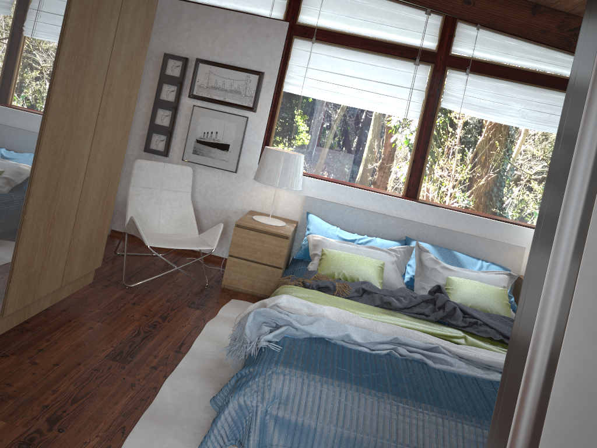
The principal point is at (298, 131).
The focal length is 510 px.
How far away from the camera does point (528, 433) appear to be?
39 cm

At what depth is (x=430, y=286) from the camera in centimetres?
365

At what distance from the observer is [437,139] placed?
4.45 m

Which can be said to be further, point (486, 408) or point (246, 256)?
point (246, 256)

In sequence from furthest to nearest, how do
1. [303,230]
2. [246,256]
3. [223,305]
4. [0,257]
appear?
[303,230]
[246,256]
[223,305]
[0,257]

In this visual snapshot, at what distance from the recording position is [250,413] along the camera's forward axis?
201 centimetres

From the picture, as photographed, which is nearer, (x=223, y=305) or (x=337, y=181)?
(x=223, y=305)

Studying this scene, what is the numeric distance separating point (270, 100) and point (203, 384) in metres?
2.53

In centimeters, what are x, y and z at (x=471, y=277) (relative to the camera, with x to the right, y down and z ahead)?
(126, 106, 369)

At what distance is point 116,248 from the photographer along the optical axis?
13.0 feet

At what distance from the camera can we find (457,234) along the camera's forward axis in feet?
14.0

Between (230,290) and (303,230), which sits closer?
(230,290)

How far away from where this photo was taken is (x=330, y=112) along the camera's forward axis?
455cm

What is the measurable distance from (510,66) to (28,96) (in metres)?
3.74

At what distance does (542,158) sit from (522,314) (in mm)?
4375

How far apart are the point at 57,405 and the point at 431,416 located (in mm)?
1527

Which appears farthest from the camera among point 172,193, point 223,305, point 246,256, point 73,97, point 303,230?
point 303,230

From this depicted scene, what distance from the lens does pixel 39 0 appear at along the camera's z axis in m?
2.02

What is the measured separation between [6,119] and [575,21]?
436 cm

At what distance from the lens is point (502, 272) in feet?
12.8

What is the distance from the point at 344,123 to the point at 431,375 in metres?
2.46

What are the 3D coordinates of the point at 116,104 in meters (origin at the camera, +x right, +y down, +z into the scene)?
(-1.02, -0.15, 2.84)

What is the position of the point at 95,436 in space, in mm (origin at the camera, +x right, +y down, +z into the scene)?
(-777, 1166, 1946)
